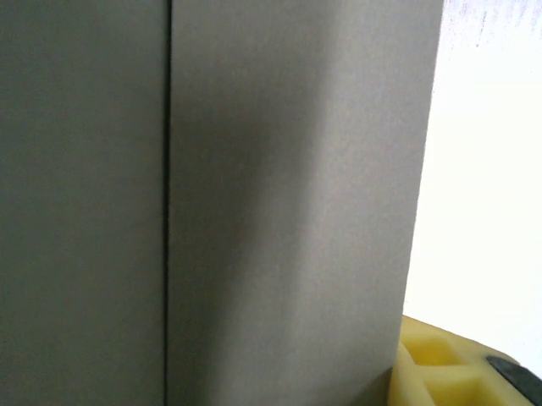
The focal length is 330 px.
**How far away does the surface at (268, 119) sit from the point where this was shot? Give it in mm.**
45 mm

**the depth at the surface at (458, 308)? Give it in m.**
0.16 m

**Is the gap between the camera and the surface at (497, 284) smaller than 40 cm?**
yes

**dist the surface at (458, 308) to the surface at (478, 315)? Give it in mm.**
10 mm

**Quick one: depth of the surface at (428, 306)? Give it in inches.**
6 in

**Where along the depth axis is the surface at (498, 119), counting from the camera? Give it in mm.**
145 mm

